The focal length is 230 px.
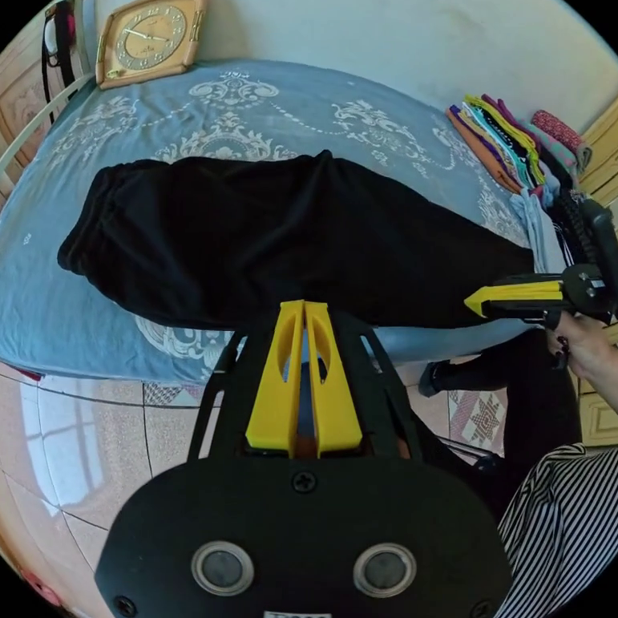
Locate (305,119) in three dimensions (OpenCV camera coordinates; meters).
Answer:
(-0.006, -0.509, 0.482)

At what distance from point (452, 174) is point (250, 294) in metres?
0.754

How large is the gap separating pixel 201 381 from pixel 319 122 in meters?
0.665

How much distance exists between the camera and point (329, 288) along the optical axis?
32.8 cm

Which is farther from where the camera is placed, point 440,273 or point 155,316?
point 440,273

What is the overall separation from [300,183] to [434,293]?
30.9 cm

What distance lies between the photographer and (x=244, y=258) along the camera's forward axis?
30.8 centimetres

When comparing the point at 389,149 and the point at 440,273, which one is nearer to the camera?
the point at 440,273

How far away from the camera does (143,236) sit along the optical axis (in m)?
0.249

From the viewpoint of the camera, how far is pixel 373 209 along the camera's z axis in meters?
0.387

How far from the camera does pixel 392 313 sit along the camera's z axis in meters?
0.340

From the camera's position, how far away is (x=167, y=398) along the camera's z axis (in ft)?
2.786

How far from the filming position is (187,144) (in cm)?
37.6

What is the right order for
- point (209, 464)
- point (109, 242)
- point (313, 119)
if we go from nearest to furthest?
point (209, 464)
point (109, 242)
point (313, 119)

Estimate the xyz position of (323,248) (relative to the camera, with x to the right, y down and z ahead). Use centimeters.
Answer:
(2.3, -9.4, 34.4)

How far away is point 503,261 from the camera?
1.585 feet

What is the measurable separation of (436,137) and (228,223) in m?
0.903

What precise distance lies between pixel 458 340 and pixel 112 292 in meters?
0.558

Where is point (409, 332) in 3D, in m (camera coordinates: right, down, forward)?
(0.162, 0.037, 0.340)

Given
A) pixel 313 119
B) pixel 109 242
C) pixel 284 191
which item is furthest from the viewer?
pixel 313 119

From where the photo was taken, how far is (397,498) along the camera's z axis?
0.042 m

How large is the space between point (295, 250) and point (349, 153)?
34.4 centimetres

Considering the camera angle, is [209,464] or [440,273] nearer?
[209,464]
